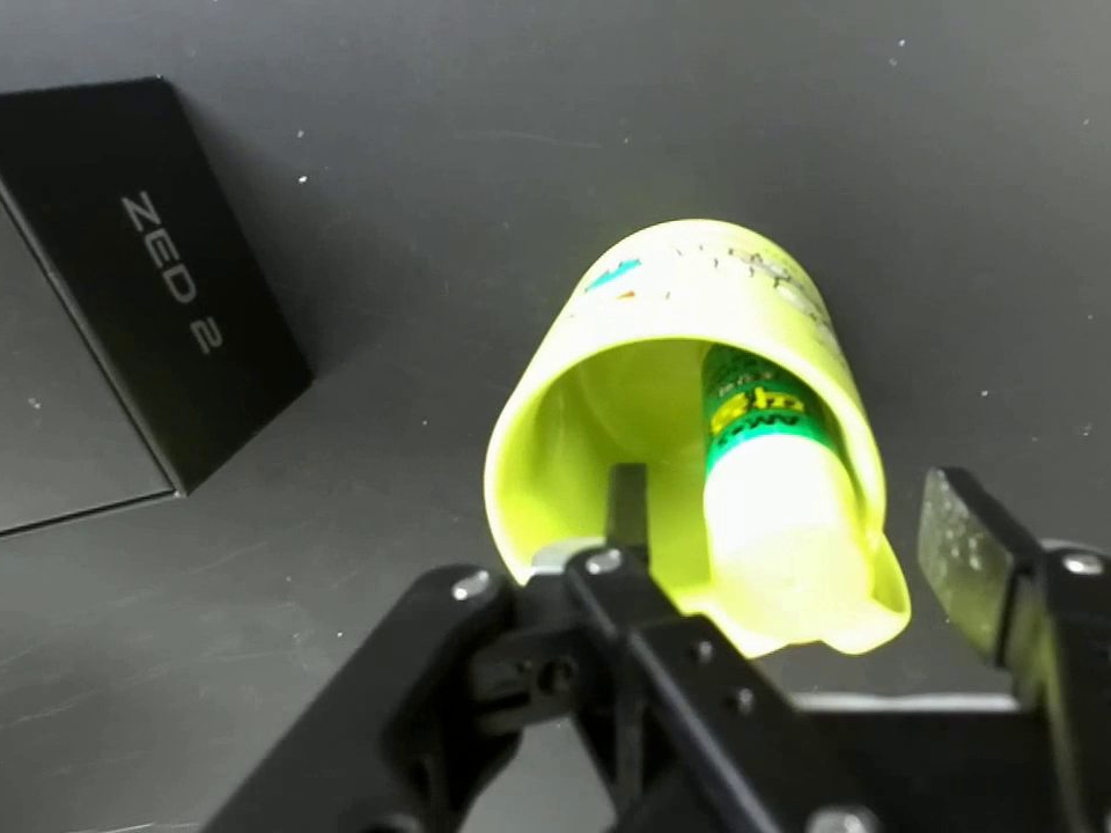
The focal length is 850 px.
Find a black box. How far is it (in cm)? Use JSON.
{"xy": [103, 289], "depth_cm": 20.9}
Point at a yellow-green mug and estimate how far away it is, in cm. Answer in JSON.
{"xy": [691, 289], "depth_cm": 18.6}
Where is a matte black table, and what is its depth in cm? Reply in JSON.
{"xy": [1109, 175], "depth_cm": 24.0}
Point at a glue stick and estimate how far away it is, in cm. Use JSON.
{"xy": [780, 486], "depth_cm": 17.4}
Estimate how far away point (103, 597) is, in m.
0.345
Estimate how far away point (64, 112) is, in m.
0.209
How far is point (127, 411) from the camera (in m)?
0.211
